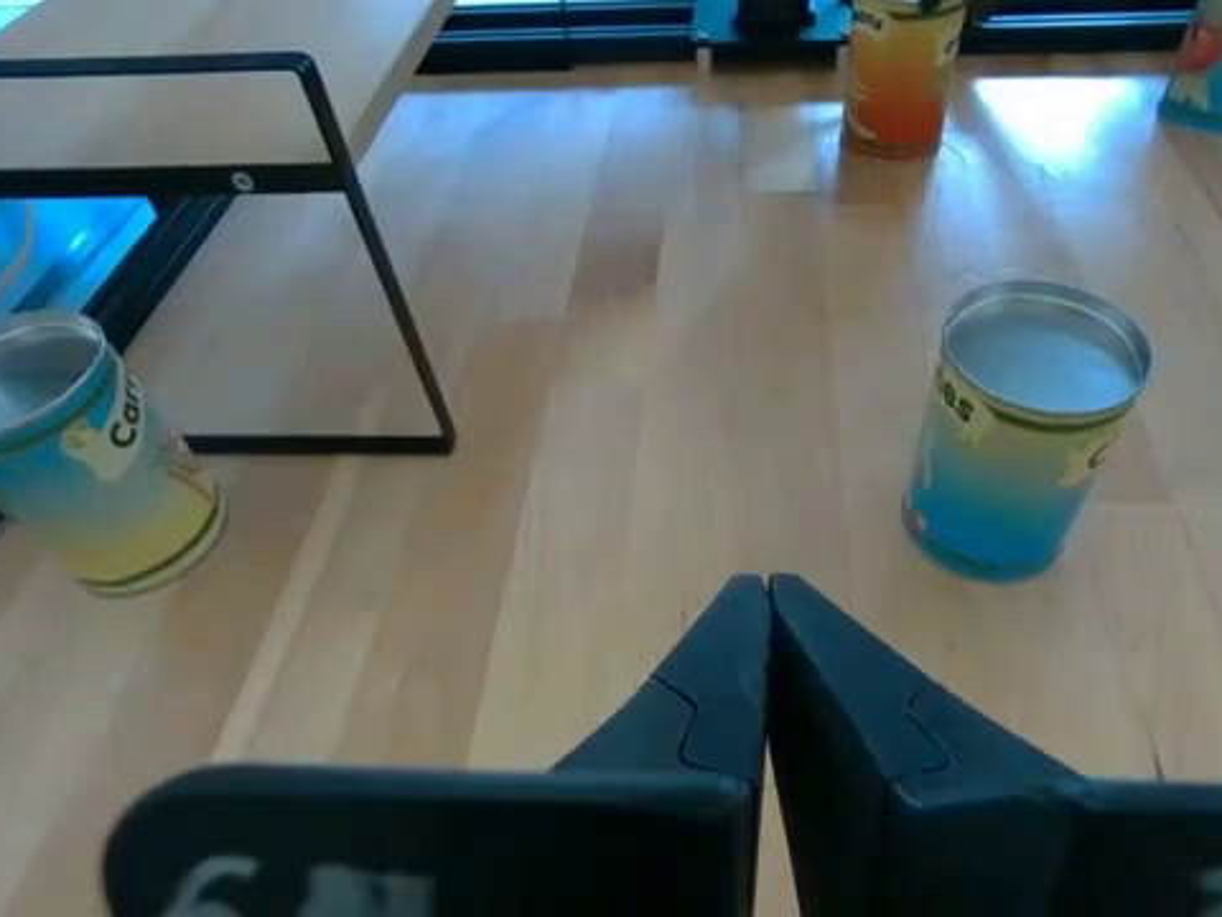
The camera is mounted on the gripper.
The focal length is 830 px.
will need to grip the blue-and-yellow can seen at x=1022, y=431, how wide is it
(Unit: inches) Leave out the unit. 2.5
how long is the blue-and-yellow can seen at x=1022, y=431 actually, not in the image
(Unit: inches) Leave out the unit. 4.5
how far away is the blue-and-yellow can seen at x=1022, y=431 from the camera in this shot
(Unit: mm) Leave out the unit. 266
